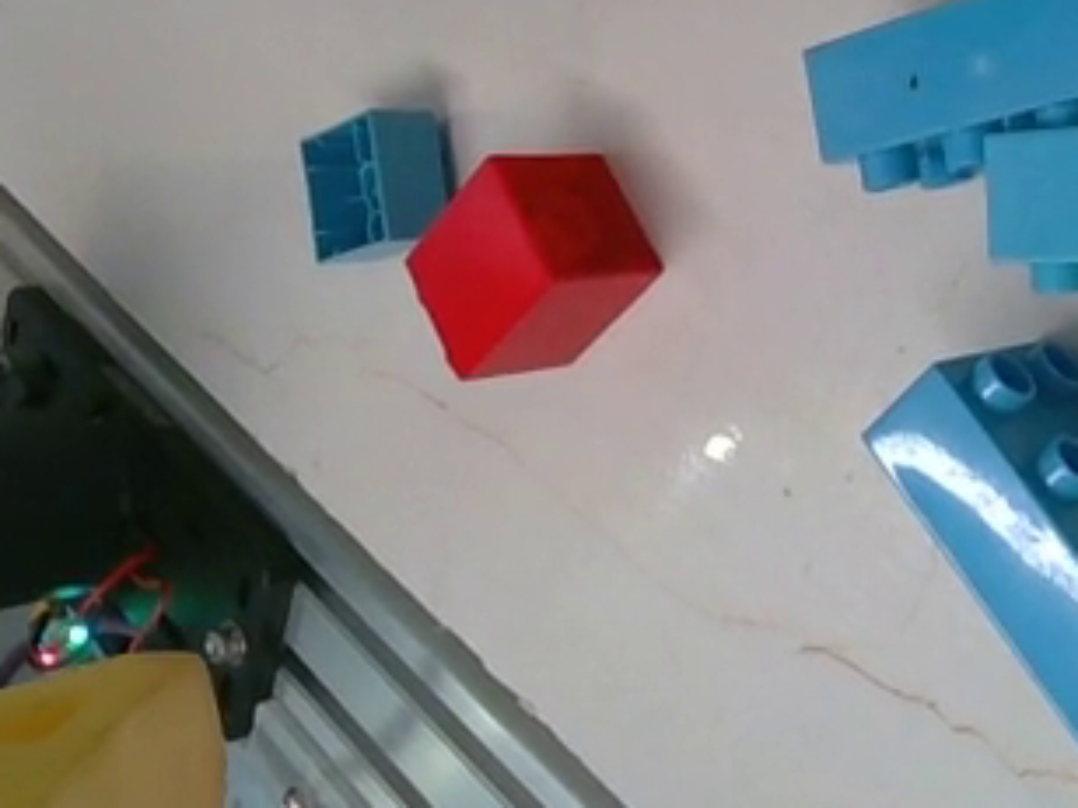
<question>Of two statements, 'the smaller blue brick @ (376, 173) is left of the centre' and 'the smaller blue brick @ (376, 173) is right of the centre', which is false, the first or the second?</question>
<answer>The second</answer>
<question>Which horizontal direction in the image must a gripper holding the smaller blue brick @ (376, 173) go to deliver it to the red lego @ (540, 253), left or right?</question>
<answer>Right</answer>
